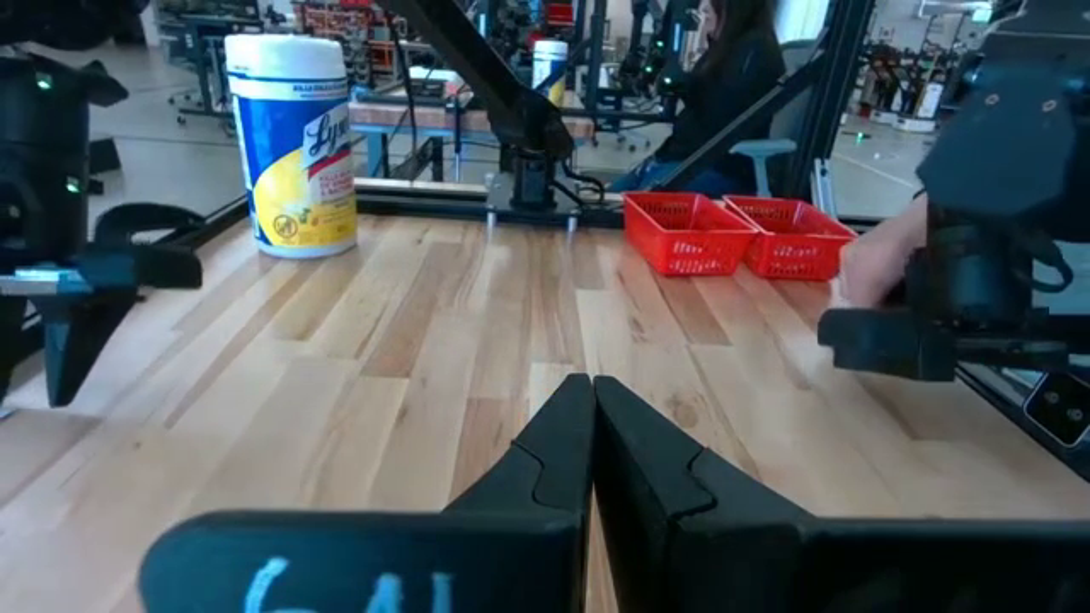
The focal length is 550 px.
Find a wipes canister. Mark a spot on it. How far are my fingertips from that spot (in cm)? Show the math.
Where the fingertips would meet: pixel (600, 409), depth: about 11.0 cm
Wipes canister: pixel (285, 68), depth: about 50.1 cm
Forward = object depth - fingertip depth = 50.1 - 11.0 = 39.1 cm
Right of the fingertips: about -25.2 cm
Down from the fingertips: about -24.2 cm
Total distance = sqrt(forward^2 + right^2 + down^2) = sqrt(39.1^2 + (-25.2)^2 + (-24.2)^2) = 52.4 cm
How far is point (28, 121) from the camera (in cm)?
31.6
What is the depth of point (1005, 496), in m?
0.335
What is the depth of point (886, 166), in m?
3.669
